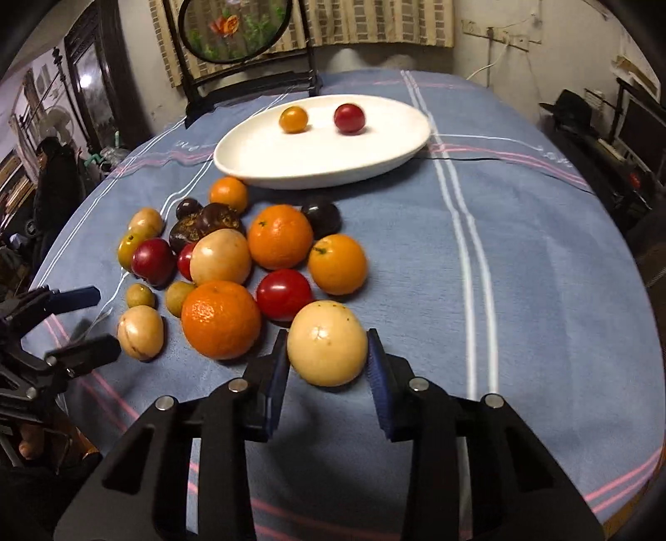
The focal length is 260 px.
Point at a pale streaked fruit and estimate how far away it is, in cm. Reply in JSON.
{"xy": [140, 331], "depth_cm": 13.0}
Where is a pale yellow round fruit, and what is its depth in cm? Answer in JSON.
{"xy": [328, 348], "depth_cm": 10.1}
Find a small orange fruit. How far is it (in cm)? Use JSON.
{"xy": [293, 119], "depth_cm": 29.4}
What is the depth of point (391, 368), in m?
0.086
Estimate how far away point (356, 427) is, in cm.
10.7
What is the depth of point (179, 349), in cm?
14.5
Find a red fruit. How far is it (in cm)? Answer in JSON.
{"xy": [349, 119], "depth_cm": 26.6}
